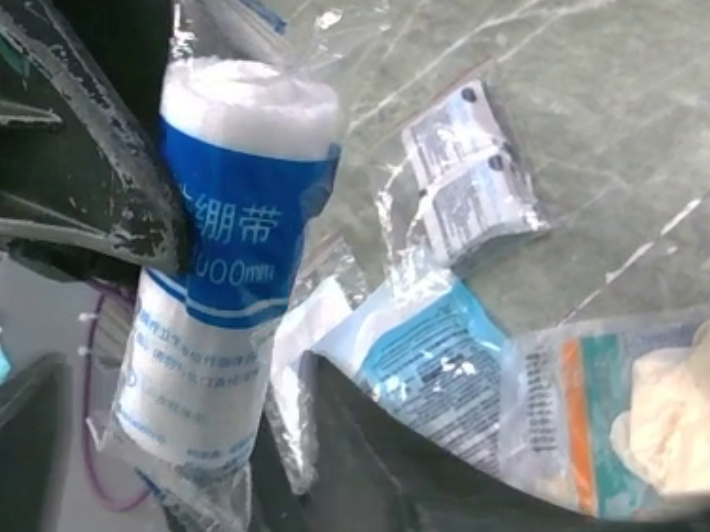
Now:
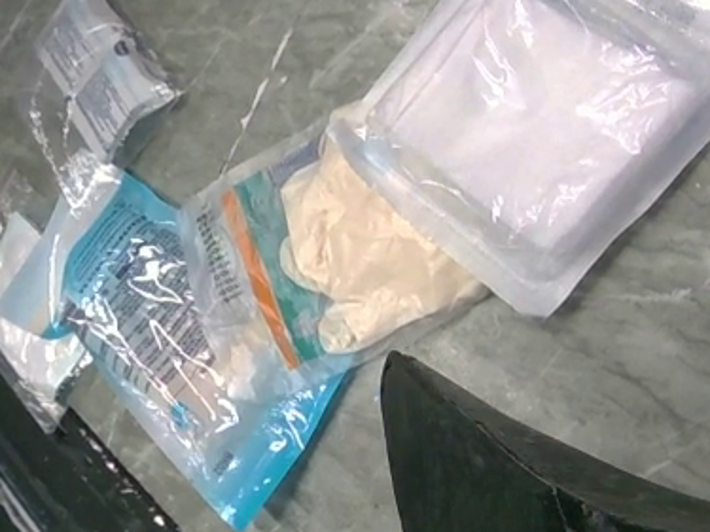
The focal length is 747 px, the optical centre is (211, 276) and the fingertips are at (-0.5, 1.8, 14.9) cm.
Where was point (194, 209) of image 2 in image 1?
[526, 345]
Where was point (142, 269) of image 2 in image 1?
[451, 382]
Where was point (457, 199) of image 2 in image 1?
out of view
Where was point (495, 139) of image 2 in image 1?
out of view
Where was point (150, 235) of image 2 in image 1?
[468, 352]
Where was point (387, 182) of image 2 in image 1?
out of view
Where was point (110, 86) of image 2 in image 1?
[474, 196]
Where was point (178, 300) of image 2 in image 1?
[481, 426]
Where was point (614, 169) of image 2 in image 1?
out of view
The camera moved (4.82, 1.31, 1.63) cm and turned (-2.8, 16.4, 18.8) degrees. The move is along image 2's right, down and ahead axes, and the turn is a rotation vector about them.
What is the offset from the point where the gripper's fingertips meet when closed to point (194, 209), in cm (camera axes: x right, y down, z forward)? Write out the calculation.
In image 1: (526, 345)
Lens distortion: small
Without the rotation = (526, 345) rotated by (2.8, -16.4, -18.8) degrees = (298, 241)
Shift in x = 298 − 194 = 104 px
Pixels from centre = 298 − 211 = 87 px
Depth = (focal length × move right − pixels from centre × move ahead) / shift = (747 × 4.82 − 87 × 1.63) / 104 = (3600.54 − 141.81) / 104 = 3458.73 / 104 = 33.3 cm
Right of the camera = (x − centre x) × depth / focal length = (194 − 211) × 33.3 / 747 = -0.8 cm
Down from the camera = (y − centre y) × depth / focal length = (209 − 276) × 33.3 / 747 = -3.0 cm
From the fingertips = (right, down, depth) − fingertips = (-0.8, -3.0, 33.3) − (-0.5, 1.8, 14.9) = (-0.3, -4.8, 18.4) cm
Between the fingers? no
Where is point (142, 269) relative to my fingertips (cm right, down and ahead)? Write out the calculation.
In image 1: (451, 382)
Lens distortion: small
Without the rotation = (451, 382) rotated by (2.8, -16.4, -18.8) degrees = (247, 296)
Shift in x = 247 − 142 = 105 px
Pixels from centre = 247 − 211 = 36 px
Depth = (focal length × move right − pixels from centre × move ahead) / shift = (747 × 4.82 − 36 × 1.63) / 105 = (3600.54 − 58.68) / 105 = 3541.86 / 105 = 33.7 cm
Right of the camera = (x − centre x) × depth / focal length = (142 − 211) × 33.7 / 747 = -3.1 cm
Down from the camera = (y − centre y) × depth / focal length = (269 − 276) × 33.7 / 747 = -0.3 cm
From the fingertips = (right, down, depth) − fingertips = (-3.1, -0.3, 33.7) − (-0.5, 1.8, 14.9) = (-2.6, -2.1, 18.8) cm
Between the fingers? no
